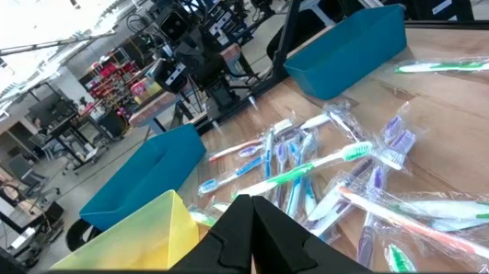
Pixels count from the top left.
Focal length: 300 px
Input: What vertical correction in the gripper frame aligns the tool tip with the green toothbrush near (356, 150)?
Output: The up/down move of the end effector in its own frame that lines it up with the green toothbrush near (356, 150) is 49 mm down.
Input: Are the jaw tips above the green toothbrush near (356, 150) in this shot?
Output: No.
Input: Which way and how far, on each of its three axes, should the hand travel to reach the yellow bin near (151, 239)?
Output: Go 134 mm left, 225 mm down and 307 mm forward.
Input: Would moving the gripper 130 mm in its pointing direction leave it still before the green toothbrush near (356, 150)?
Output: yes
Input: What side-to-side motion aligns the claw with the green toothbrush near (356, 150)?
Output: About 135 mm right, I think.
